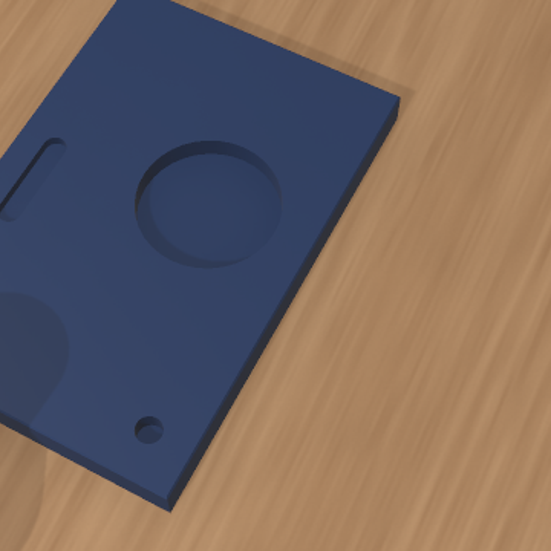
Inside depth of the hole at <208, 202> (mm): 7
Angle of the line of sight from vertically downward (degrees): 27
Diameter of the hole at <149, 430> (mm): 7
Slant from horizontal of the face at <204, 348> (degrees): 0
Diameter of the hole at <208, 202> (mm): 40
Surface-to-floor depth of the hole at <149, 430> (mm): 6
